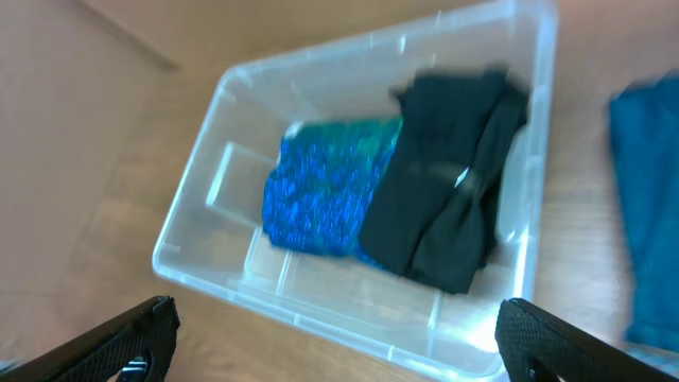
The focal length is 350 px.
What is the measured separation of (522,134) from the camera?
25.4 centimetres

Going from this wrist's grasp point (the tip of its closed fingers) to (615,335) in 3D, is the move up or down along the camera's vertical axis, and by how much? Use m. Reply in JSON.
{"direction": "down", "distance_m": 0.080}

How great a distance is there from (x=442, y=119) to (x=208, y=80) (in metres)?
0.66

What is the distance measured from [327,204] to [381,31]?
0.33m

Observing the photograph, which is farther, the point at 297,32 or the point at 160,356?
the point at 297,32

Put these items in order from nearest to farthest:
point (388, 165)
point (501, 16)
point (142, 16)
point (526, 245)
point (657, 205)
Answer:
point (526, 245) < point (657, 205) < point (501, 16) < point (388, 165) < point (142, 16)

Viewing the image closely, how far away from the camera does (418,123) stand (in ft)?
1.09

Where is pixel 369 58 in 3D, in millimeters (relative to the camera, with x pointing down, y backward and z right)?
(-136, -359, 35)

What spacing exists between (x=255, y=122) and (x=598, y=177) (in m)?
0.41

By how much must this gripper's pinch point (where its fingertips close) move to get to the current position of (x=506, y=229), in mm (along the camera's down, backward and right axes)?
(-7, -145, 119)

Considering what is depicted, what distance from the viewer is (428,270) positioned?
0.856 ft

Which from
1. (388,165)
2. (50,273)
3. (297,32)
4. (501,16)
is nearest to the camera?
(501,16)

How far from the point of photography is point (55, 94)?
786 millimetres

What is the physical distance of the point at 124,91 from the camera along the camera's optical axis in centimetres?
90.2

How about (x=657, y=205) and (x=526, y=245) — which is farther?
(x=657, y=205)

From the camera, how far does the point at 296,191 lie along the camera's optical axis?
16.58 inches

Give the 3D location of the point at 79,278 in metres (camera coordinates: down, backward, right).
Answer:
(0.200, -0.767, -0.580)

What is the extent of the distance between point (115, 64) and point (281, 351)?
0.85 metres

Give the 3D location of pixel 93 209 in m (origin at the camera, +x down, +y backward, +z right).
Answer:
(0.051, -0.865, -0.615)

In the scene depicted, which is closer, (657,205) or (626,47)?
(657,205)

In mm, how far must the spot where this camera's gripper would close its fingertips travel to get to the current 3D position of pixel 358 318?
307

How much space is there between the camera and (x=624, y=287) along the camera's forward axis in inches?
10.87

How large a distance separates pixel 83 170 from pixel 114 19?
1.217 feet

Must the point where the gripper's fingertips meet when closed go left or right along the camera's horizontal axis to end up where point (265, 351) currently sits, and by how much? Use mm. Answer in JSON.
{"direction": "left", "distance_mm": 89}

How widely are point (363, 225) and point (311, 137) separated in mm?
169

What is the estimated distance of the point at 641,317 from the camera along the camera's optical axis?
21.2cm

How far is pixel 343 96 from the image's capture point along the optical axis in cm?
43.2
